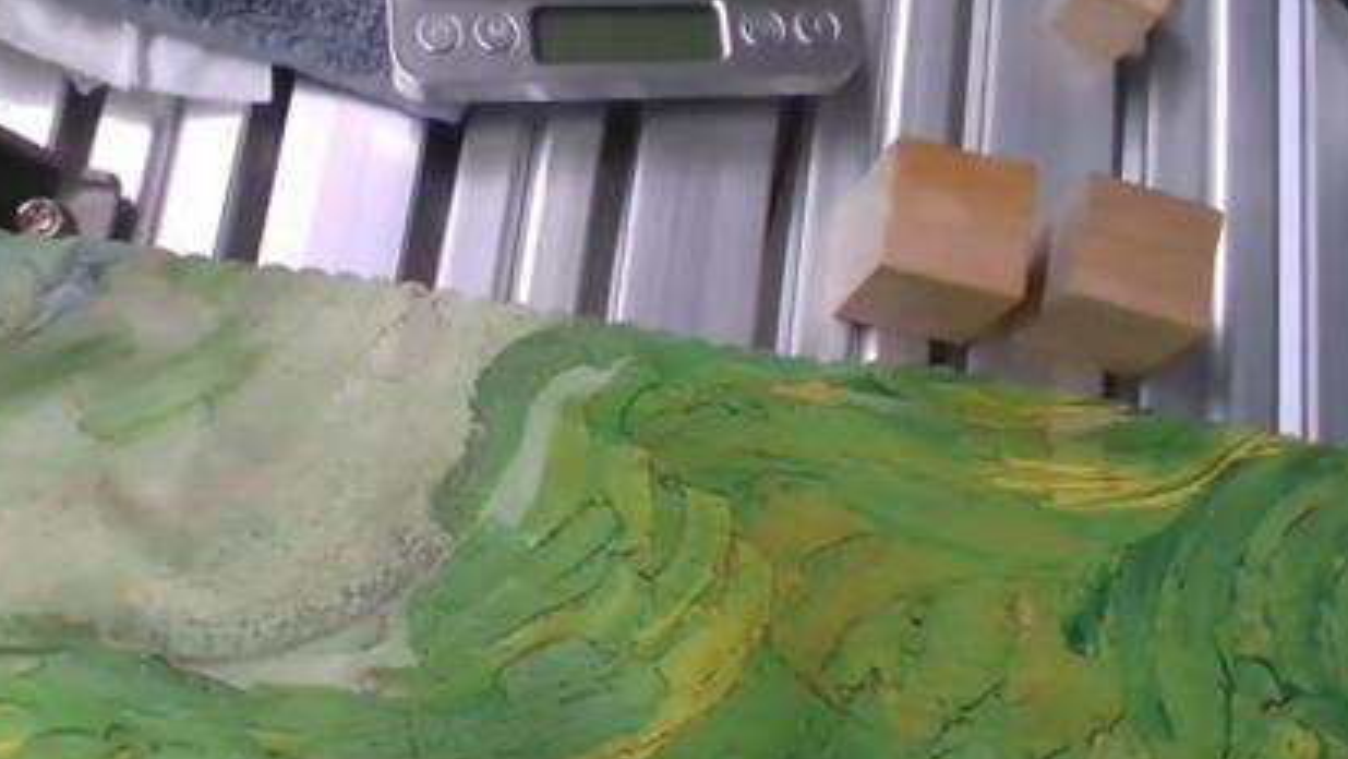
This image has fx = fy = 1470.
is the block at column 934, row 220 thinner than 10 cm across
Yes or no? yes
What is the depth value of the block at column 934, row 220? 30.9 cm
